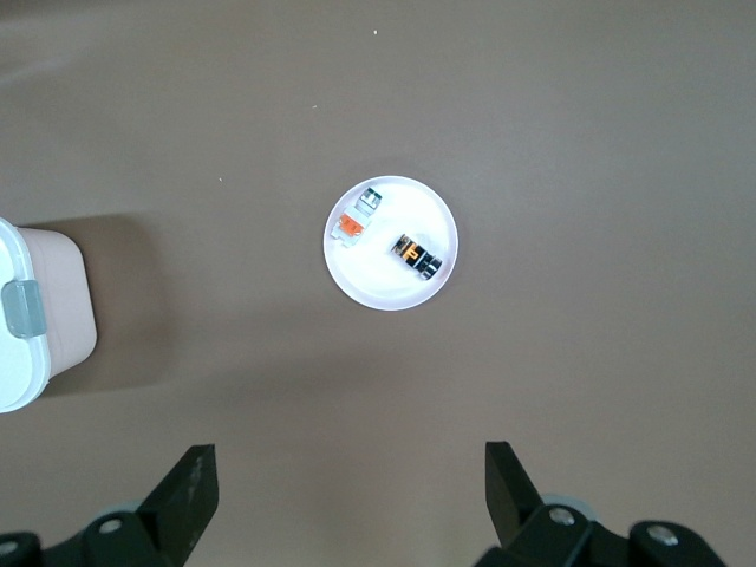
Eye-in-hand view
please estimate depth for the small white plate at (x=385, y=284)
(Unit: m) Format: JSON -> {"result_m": 0.653}
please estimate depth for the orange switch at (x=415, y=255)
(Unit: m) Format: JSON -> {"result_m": 0.617}
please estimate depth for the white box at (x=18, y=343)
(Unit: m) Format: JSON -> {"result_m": 0.520}
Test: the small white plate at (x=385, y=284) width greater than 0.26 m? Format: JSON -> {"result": false}
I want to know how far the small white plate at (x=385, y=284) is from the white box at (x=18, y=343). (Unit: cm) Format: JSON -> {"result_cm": 44.9}
